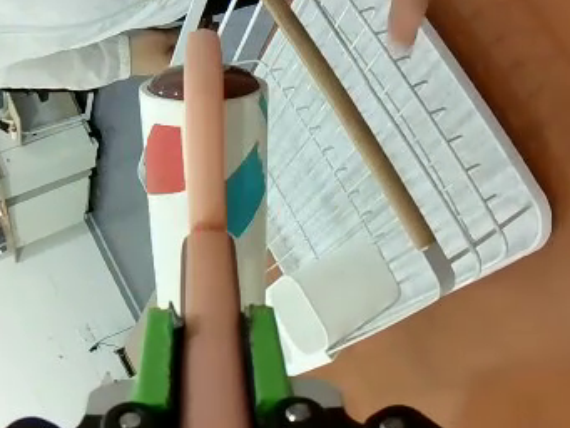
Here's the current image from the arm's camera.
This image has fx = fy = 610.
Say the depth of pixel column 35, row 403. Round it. About 4.6 meters.
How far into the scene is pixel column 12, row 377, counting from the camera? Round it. About 4.6 meters.
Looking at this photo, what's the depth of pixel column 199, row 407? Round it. About 0.1 meters.
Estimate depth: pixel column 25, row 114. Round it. About 4.1 meters.
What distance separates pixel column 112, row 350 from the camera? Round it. About 5.1 meters.
